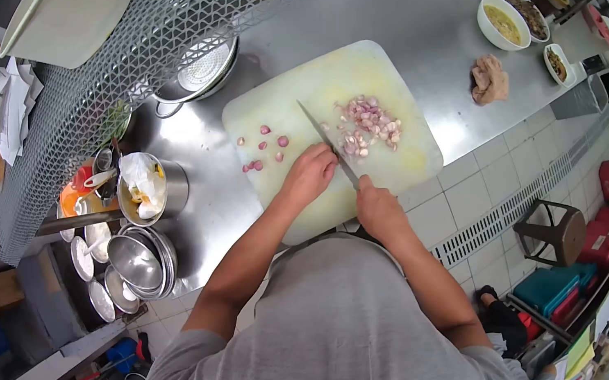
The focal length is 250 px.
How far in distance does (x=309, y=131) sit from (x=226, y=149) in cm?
19.2

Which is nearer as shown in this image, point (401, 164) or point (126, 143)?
point (401, 164)

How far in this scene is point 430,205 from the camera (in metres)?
1.30

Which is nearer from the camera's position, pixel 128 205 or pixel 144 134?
pixel 128 205

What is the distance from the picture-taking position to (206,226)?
1.832ft

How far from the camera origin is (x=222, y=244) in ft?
1.82

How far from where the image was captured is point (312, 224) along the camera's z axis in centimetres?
50.1

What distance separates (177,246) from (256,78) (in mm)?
456

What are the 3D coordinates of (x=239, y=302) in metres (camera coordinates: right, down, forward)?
(-0.110, 0.188, 0.384)

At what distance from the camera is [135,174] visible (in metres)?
0.46

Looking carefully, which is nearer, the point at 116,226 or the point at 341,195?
the point at 341,195

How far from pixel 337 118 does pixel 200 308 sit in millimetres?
430

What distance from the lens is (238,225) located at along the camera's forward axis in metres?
0.55

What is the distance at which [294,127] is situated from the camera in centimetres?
50.2

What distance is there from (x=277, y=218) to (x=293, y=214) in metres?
0.03

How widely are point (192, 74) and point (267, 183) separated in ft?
1.06

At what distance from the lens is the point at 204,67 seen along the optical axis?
1.658 feet

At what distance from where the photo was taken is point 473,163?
1265mm

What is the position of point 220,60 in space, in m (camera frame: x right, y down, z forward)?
(-0.194, -0.298, 0.503)

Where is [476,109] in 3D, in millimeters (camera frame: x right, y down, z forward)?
(422, -204, 495)

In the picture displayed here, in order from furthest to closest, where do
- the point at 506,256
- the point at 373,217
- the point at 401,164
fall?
the point at 506,256, the point at 401,164, the point at 373,217

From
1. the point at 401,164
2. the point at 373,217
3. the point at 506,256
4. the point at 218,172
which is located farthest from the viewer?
the point at 506,256

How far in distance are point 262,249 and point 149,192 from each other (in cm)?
29.1
